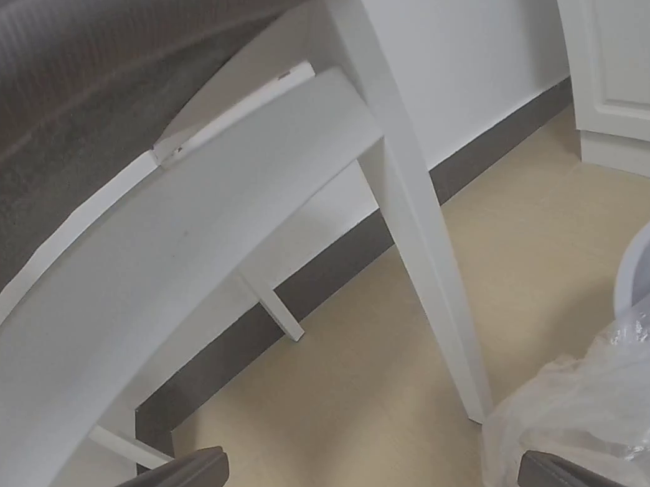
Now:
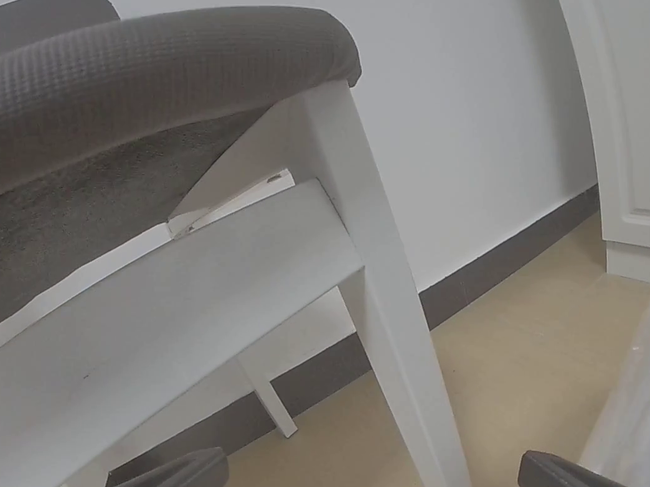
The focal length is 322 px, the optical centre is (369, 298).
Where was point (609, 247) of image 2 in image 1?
[583, 136]
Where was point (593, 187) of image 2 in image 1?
[565, 80]
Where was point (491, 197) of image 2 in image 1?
[465, 91]
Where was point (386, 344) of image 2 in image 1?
[403, 202]
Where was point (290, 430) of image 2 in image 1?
[298, 333]
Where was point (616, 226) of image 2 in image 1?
[589, 116]
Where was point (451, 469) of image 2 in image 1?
[461, 319]
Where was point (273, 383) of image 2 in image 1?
[277, 291]
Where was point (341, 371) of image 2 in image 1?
[339, 270]
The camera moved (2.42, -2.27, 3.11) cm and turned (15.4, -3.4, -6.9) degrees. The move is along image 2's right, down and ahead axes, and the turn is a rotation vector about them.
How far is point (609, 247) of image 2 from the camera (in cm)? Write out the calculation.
In image 1: (583, 136)
Lens distortion: too large to triangulate
Estimated depth ≈ 59.5 cm
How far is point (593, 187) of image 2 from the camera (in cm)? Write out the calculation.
In image 1: (565, 80)
Lens distortion: too large to triangulate
Estimated depth ≈ 89.2 cm
